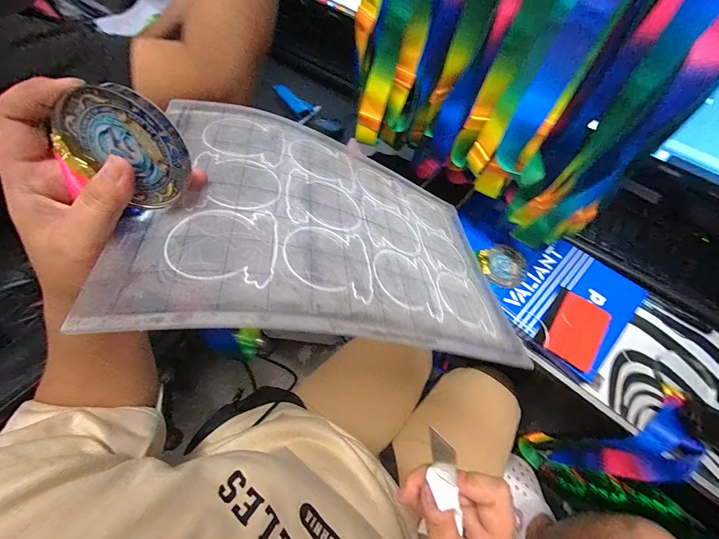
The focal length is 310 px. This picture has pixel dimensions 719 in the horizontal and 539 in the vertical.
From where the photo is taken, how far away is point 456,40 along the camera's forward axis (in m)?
0.34

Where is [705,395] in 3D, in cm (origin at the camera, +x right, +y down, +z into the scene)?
(44.1, 16.1, 39.6)

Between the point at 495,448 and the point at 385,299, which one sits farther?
the point at 495,448

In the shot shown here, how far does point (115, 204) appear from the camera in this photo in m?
0.18

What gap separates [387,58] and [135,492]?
0.48 meters

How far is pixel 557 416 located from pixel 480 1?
2.467 ft

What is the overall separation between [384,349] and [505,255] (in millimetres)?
274

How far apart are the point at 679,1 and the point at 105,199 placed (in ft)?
1.43

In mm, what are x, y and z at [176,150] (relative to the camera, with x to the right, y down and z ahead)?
(-103, -67, 175)

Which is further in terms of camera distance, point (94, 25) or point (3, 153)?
point (94, 25)

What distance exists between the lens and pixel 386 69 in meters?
0.40

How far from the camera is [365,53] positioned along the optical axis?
404 millimetres

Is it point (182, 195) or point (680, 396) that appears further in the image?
point (680, 396)

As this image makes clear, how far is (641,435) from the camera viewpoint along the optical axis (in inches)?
15.44

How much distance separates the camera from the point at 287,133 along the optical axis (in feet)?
0.93

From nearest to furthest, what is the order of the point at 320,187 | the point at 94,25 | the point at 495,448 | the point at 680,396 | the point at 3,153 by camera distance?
1. the point at 3,153
2. the point at 320,187
3. the point at 680,396
4. the point at 495,448
5. the point at 94,25

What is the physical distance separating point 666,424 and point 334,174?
0.50 meters

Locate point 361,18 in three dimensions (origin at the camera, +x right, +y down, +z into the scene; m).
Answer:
(0.003, -0.307, 0.380)

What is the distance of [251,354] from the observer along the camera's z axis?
19.57 inches

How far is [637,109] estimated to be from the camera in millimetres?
283

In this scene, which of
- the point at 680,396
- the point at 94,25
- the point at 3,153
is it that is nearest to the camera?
the point at 3,153

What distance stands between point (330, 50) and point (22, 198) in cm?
80.4

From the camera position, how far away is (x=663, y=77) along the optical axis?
262 mm
